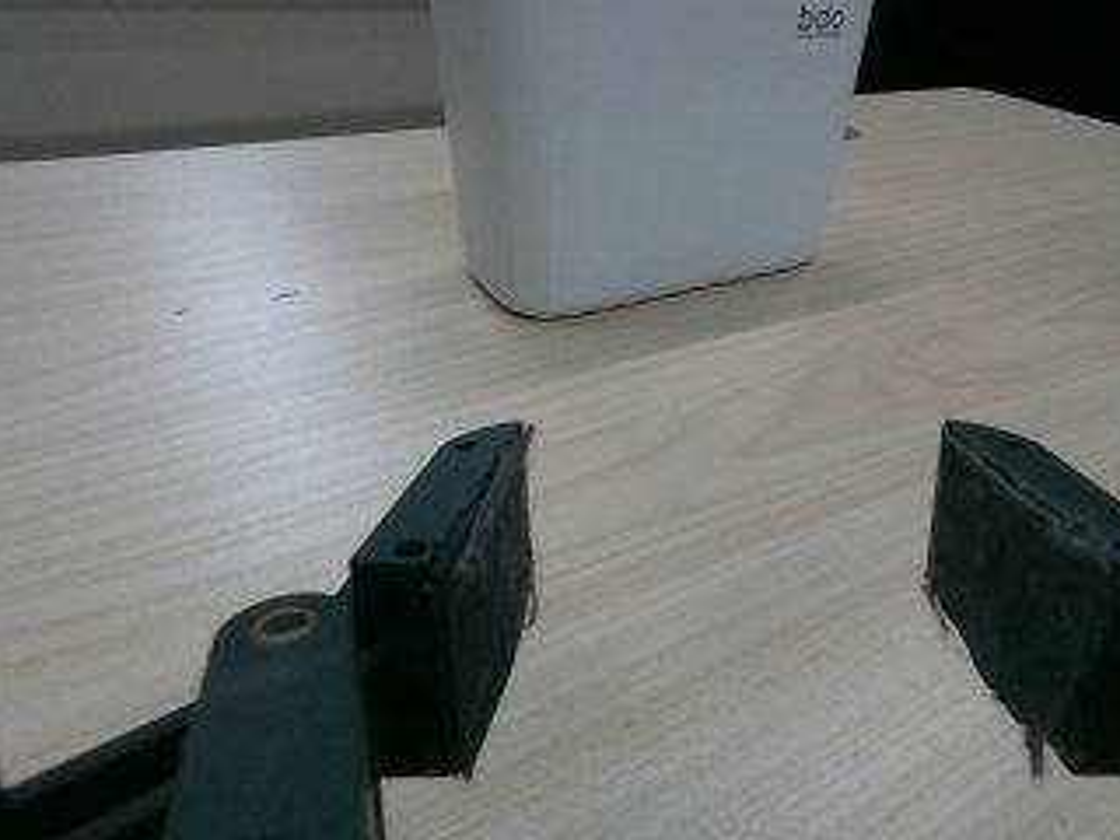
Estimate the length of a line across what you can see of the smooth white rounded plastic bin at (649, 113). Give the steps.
Physical size ≈ 13.9 cm
Edges: (453, 159), (834, 159)
Size in pixels = 834 - 453 = 381 px
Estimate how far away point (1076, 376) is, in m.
0.26
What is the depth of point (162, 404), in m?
0.21
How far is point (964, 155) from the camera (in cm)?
48.4
